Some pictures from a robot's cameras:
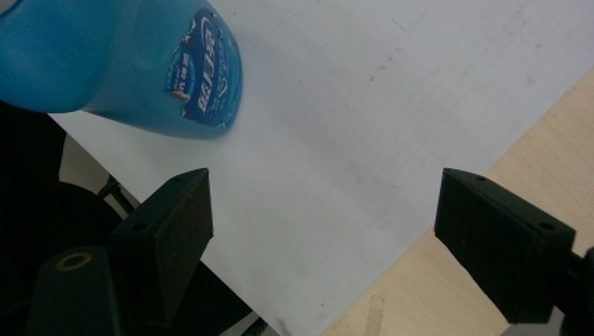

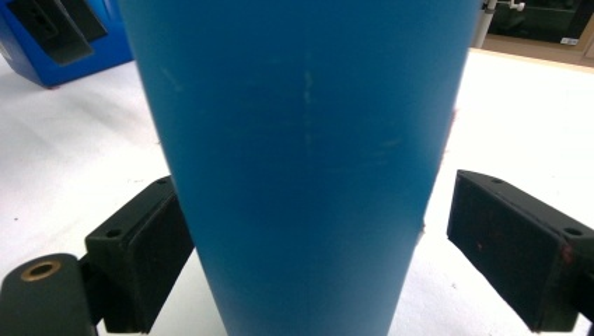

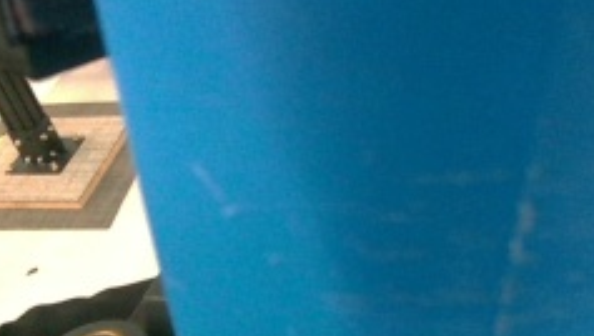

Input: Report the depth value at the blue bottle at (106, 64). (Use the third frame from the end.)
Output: Around 100 millimeters.
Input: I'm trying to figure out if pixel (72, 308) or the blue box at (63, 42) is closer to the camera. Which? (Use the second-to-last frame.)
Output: Pixel (72, 308) is nearer the lens.
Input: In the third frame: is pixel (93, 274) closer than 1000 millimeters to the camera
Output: No
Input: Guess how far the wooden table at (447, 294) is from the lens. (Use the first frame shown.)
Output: Looks like 261 millimeters.
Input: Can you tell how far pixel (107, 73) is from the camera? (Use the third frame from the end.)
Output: I'd say 103 millimeters.
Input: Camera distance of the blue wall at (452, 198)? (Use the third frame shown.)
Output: Its depth is about 38 millimeters.
